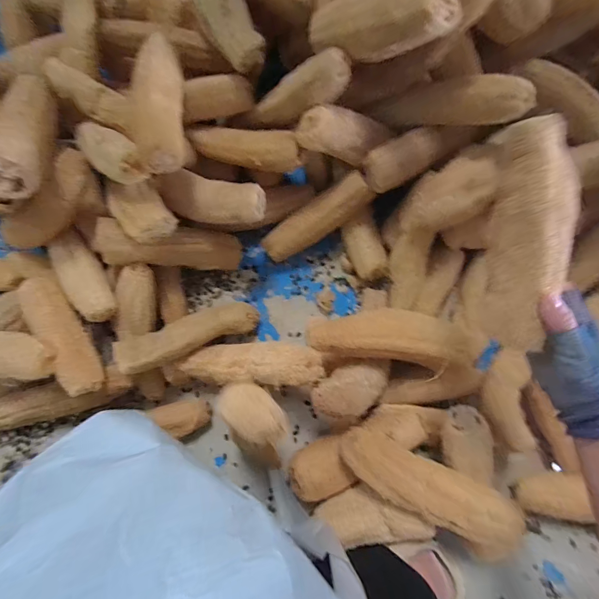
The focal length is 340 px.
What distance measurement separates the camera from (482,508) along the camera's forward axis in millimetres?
443

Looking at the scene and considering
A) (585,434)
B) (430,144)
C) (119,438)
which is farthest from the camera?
(430,144)

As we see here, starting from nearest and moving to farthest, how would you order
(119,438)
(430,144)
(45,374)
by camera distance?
(119,438) → (45,374) → (430,144)

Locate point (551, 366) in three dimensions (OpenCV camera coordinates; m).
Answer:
(0.240, 0.065, 0.323)

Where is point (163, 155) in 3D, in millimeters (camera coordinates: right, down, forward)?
(-188, -198, 465)

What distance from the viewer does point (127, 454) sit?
16.23 inches

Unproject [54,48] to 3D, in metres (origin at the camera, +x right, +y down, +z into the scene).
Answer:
(-0.422, -0.433, 0.582)

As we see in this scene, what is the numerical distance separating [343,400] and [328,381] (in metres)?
0.04

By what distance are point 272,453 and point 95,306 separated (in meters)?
0.39

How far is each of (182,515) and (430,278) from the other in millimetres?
495

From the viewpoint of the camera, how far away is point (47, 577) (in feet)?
0.92

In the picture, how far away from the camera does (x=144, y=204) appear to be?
20.97 inches

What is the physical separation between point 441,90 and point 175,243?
48.4 cm

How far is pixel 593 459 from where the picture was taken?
1.000ft

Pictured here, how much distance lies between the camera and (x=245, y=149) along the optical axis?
562mm

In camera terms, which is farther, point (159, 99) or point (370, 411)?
point (370, 411)

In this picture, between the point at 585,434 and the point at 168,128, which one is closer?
the point at 585,434

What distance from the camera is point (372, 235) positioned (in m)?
0.62

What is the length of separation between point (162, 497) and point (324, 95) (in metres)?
0.55

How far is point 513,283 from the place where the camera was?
1.046 ft

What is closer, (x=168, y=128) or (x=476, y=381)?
(x=168, y=128)

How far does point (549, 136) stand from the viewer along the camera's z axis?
0.978 feet

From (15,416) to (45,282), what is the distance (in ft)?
0.79
